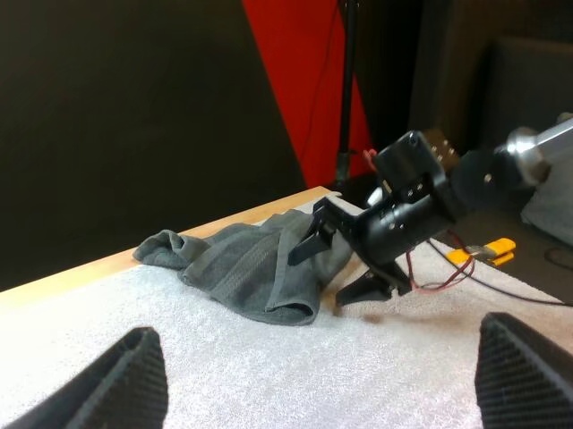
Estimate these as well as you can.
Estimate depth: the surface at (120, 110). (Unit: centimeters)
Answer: 118.3 cm
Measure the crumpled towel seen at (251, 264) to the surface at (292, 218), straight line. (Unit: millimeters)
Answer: 172 mm
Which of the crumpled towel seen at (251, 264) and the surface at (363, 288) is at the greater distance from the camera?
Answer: the crumpled towel seen at (251, 264)
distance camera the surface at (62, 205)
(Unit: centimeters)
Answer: 117.9 cm
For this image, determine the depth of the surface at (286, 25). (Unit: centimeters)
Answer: 143.2 cm
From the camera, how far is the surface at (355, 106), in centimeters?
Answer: 168.7 cm
